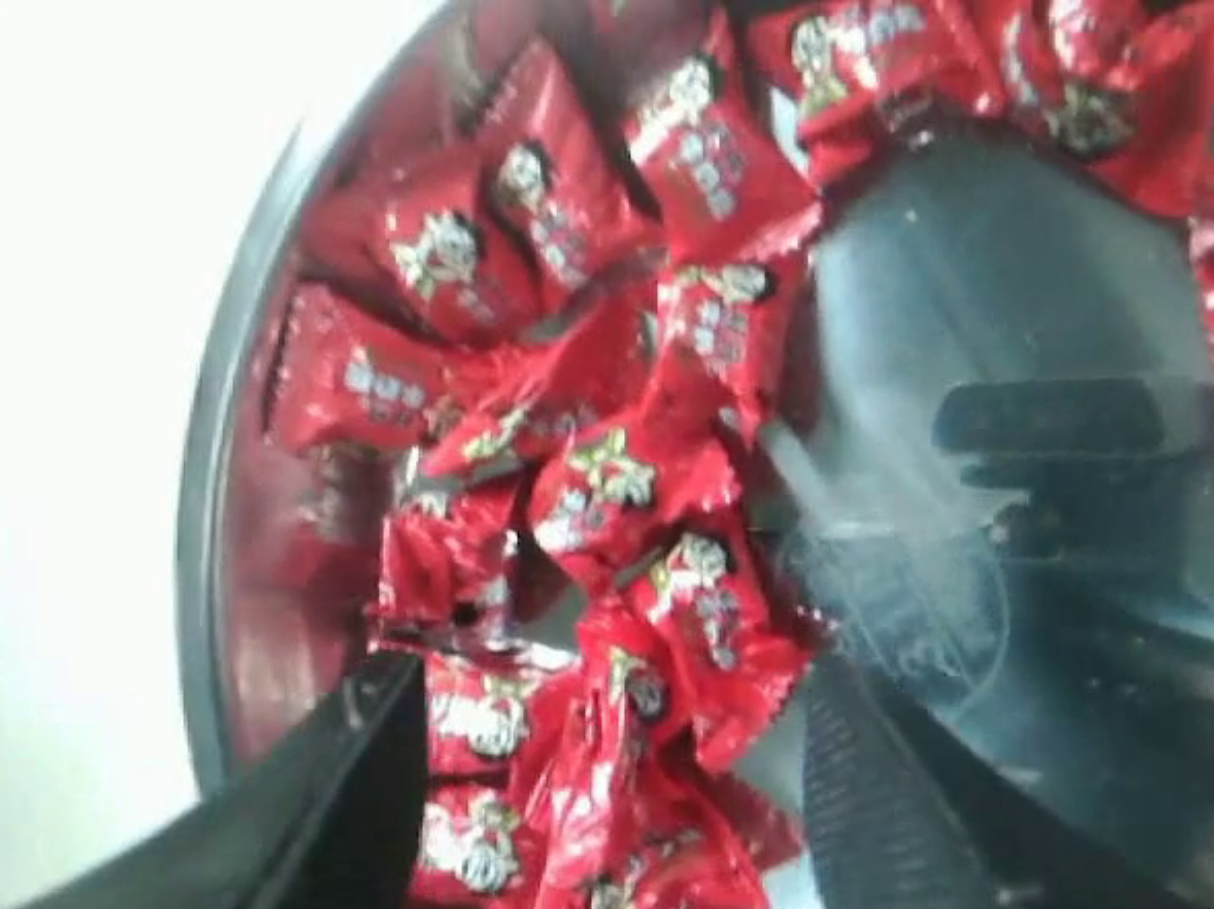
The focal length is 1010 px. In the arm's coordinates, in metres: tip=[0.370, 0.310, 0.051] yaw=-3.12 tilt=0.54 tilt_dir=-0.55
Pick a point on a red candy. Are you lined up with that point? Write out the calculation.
Red candy: at (734, 200)
Going straight down, the gripper lands at: (753, 632)
Error right in the image ≈ -0.008 m
Error up in the image ≈ 0.069 m
Image right, in the arm's axes = (cos(yaw), sin(yaw)) = (cos(-3.12), sin(-3.12)) = (-1.000, -0.022)
Image up, in the arm's axes = (-sin(yaw), cos(yaw)) = (0.022, -1.000)
Move = error right · image right + error up · image up = -0.008 · (-1.000, -0.022) + 0.069 · (0.022, -1.000) = (0.010, -0.069) m
Goal = tip + move = (0.370, 0.310) + (0.010, -0.069) = (0.380, 0.241) m
Distance to move = √(0.010² + (-0.069)²) = 0.070 m
Lined up (within 0.02 m)? 0.070 ≥ 0.02, so no
